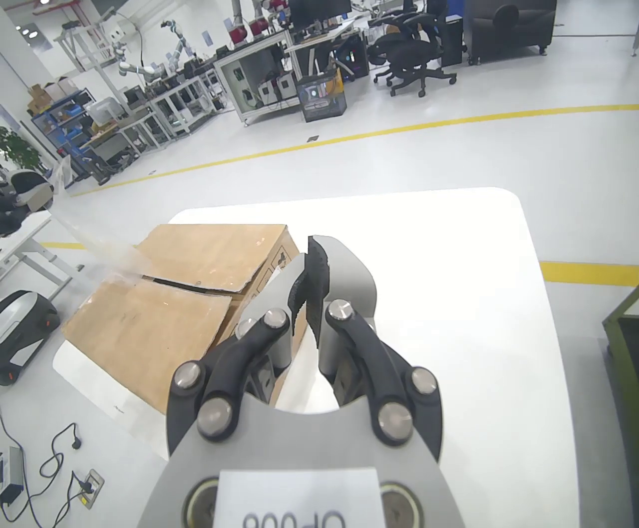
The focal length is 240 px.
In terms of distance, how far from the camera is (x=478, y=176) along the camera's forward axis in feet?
4.426

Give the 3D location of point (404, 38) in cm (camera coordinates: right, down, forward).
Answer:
(93.3, -210.9, 219.3)

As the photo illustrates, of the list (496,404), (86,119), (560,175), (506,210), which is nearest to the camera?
(496,404)

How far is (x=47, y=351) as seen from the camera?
156.7cm

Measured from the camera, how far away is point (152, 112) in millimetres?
4216

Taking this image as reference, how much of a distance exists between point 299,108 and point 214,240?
3484 mm

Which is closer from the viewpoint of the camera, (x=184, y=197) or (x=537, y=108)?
(x=537, y=108)

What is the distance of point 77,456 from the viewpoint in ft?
3.230

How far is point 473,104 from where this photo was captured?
1905mm

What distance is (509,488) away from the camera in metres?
0.200

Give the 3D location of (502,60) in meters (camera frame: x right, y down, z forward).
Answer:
(2.064, -2.065, 2.290)

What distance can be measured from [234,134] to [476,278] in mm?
3759

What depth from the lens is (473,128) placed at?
167.5 centimetres

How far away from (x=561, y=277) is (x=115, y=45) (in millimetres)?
6379

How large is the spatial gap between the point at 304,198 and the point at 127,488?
1.750 m

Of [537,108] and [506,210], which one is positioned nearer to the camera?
[506,210]

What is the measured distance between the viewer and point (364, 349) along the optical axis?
7.4 centimetres

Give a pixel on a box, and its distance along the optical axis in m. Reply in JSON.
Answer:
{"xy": [164, 306], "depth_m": 0.290}
